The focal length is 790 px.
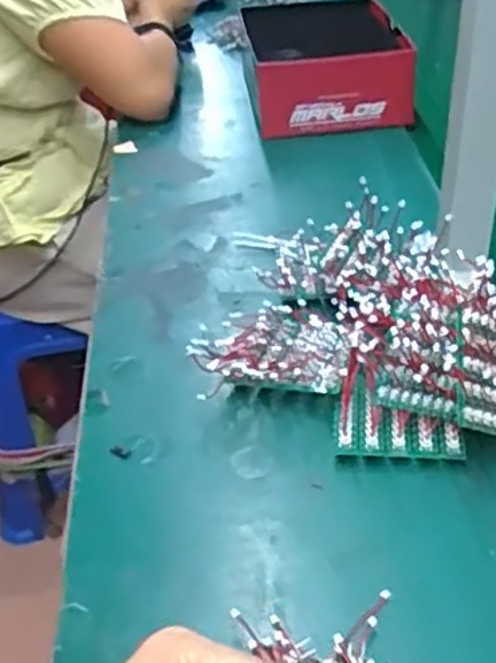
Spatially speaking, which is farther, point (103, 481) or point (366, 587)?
point (103, 481)

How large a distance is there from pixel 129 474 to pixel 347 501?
0.148 meters

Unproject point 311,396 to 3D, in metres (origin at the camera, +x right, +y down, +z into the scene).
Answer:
(0.047, 0.048, 0.576)

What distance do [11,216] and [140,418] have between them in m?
0.626

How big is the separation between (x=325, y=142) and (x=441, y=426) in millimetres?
504

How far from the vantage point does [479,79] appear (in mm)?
598

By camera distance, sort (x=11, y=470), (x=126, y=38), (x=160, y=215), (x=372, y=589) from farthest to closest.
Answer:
1. (x=11, y=470)
2. (x=126, y=38)
3. (x=160, y=215)
4. (x=372, y=589)

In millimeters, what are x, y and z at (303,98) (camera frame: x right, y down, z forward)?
(66, -272, 927)

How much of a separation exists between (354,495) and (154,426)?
0.507 feet

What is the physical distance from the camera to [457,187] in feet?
2.113

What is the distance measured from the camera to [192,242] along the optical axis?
771 mm

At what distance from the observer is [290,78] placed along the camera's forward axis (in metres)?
0.917

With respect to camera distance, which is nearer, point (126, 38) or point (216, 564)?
point (216, 564)

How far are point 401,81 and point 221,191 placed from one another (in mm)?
262

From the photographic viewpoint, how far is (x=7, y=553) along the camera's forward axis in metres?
1.372

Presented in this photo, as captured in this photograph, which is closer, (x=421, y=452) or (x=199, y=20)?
(x=421, y=452)

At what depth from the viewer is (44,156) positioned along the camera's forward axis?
1.106m

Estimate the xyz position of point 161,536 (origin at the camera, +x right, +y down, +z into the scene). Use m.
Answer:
(-0.053, 0.127, 0.489)

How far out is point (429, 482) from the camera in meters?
0.509

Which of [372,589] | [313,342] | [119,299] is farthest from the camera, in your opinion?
[119,299]

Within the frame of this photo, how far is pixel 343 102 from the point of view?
92.7 cm

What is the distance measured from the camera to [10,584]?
4.361 feet

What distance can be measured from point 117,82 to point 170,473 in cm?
57.6
